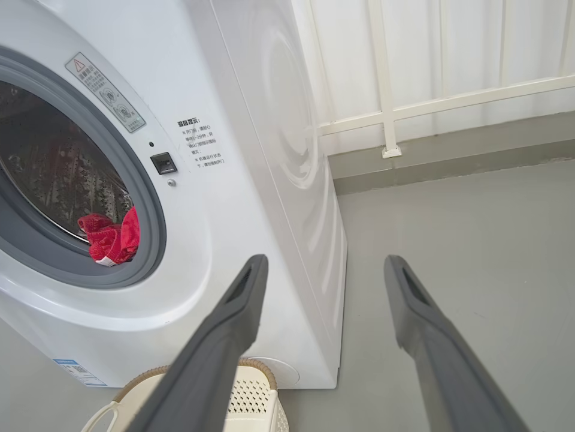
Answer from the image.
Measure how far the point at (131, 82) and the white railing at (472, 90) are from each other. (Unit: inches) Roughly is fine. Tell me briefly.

~40 in

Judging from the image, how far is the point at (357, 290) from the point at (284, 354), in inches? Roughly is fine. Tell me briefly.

Best guess: 11 in.

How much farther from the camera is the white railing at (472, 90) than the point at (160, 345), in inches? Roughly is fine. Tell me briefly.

Estimated 16 in.

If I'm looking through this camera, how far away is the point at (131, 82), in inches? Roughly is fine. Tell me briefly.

That's 10 in.

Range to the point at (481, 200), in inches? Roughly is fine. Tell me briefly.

That's 32 in.

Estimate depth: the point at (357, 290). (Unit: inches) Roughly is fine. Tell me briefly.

The camera is 27 in from the point at (357, 290).

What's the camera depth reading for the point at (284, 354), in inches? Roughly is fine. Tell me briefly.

It's about 18 in away.

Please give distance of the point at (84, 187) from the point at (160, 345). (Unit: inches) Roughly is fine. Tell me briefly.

That's roughly 14 in.

